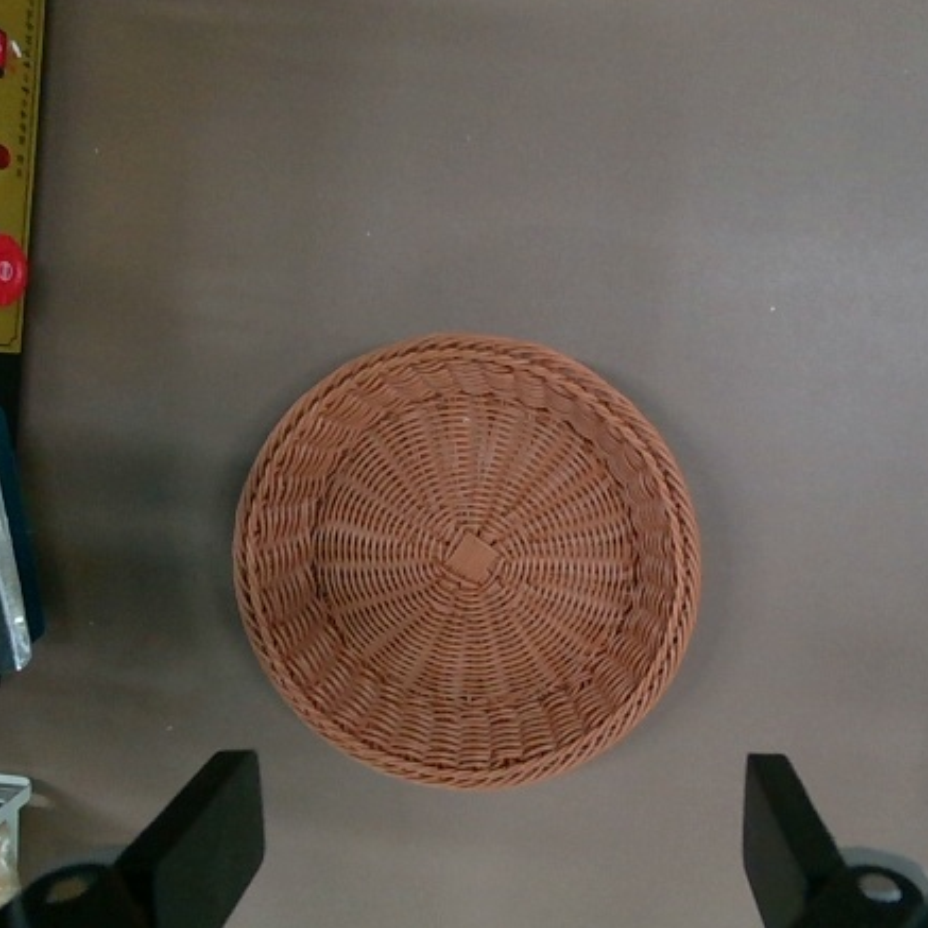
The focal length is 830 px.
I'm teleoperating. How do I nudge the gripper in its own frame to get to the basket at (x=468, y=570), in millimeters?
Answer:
left by 55, down by 60, forward by 392
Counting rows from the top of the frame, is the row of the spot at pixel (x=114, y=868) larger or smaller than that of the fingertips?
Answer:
larger
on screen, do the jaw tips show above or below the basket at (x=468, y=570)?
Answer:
below
